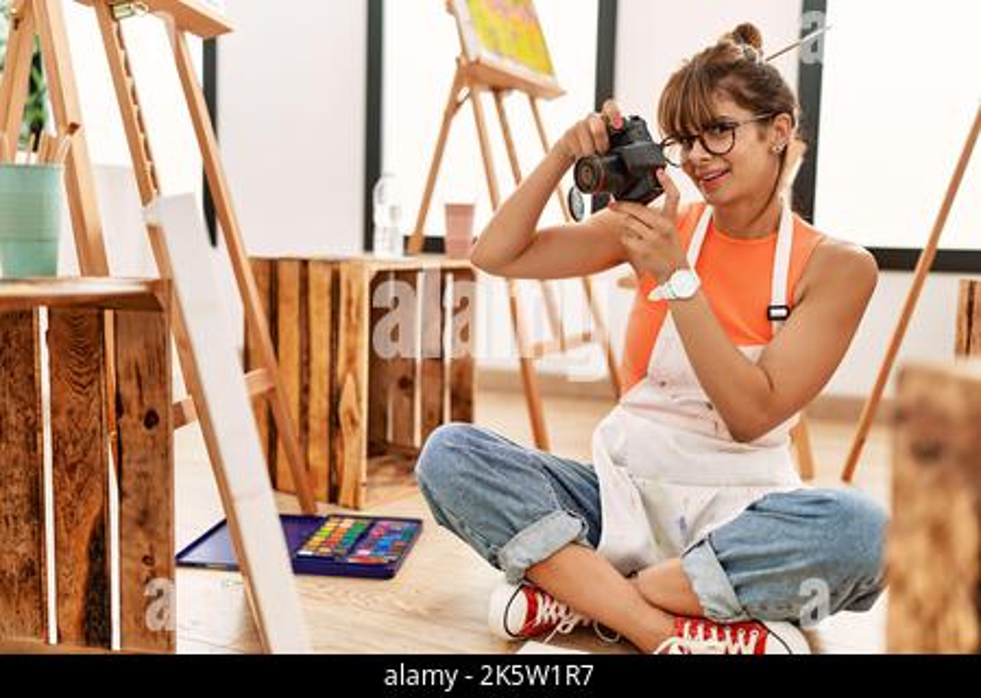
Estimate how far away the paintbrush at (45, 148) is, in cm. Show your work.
Opposite edges: (49, 131), (42, 163)
Real size across the view: about 3.5 cm
Size in pixels = sqrt((49 - 42)^2 + (163 - 131)^2) = 33 px
Focal length: about 950 px
Depth = focal length * real size / size in pixels = 950 * 3.5 / 33 = 100.8 cm
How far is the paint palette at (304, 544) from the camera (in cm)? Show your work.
Opposite edges: (196, 538), (411, 550)
Real size across the view: about 34.6 cm
Size in pixels = sqrt((411 - 196)^2 + (550 - 538)^2) = 215 px
Depth = focal length * real size / size in pixels = 950 * 34.6 / 215 = 152.9 cm
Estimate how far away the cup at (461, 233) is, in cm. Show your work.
Opposite edges: (459, 202), (459, 258)
Real size across the view: about 12.7 cm
Size in pixels = 258 - 202 = 56 px
Depth = focal length * real size / size in pixels = 950 * 12.7 / 56 = 215.4 cm
